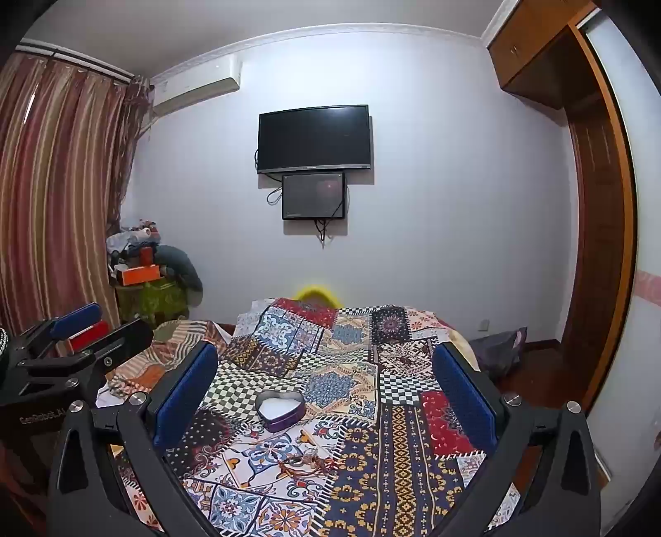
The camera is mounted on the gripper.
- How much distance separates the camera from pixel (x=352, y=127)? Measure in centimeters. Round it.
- Roughly 138 cm from the viewpoint.
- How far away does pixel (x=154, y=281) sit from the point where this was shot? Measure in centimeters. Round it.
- The depth is 146 cm.
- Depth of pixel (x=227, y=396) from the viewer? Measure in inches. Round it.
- I'd estimate 20 in.
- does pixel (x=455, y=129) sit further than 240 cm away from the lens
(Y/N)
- N
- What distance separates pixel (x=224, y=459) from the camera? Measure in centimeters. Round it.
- 29 cm or so.
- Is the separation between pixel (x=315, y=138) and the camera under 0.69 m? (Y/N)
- N
